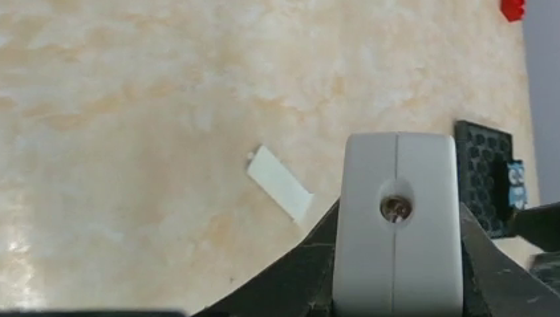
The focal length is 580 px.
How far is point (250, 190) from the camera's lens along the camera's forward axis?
0.387 meters

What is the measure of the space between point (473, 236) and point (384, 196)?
0.028m

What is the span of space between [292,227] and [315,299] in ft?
1.074

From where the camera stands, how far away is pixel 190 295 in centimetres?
35.0

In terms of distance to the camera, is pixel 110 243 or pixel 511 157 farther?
pixel 511 157

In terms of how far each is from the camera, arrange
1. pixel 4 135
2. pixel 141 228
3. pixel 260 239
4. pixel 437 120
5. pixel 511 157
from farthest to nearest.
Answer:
pixel 511 157, pixel 437 120, pixel 260 239, pixel 141 228, pixel 4 135

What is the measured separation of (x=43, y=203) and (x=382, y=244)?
9.62 inches

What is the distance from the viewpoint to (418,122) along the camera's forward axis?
0.542 metres

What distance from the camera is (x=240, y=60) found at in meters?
0.391

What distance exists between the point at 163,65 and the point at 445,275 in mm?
289

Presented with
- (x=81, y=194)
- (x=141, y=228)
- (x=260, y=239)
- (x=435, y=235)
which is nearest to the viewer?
(x=435, y=235)

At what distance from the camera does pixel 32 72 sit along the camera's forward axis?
299 mm

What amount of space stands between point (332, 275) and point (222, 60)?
300 millimetres

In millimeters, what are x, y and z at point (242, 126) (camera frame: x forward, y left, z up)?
(388, 23, 21)

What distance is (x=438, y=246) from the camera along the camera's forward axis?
0.284 ft

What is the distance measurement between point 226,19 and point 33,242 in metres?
0.176

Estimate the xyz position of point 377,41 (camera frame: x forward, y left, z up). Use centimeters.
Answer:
(50.3, -8.7, 10.4)

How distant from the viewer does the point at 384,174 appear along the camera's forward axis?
9.5cm

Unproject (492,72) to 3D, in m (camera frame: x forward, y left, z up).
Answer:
(0.677, -0.264, 0.108)

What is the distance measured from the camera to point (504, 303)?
7.8 cm

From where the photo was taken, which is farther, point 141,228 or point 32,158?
point 141,228

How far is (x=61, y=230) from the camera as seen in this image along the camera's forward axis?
0.304 m
